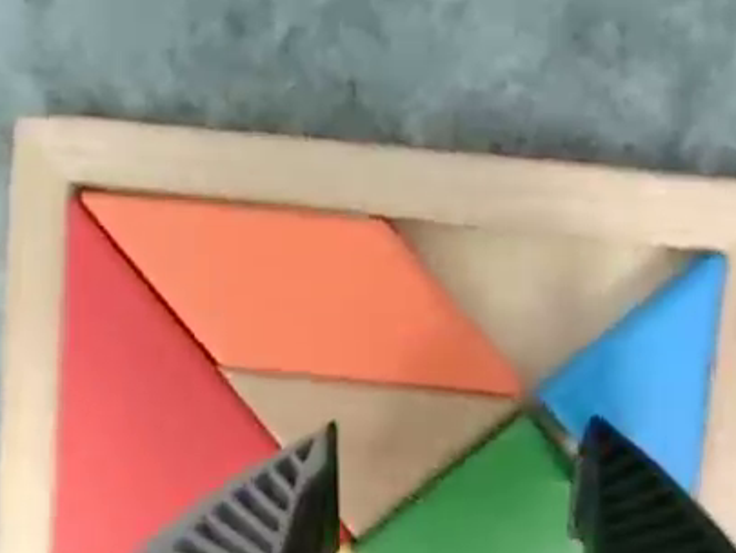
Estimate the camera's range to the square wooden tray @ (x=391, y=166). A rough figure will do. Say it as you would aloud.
Fourteen centimetres.
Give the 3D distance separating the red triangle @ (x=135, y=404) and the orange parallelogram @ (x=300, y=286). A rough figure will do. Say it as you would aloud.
Four centimetres.
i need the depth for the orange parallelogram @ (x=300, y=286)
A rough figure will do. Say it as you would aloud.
Fourteen centimetres.
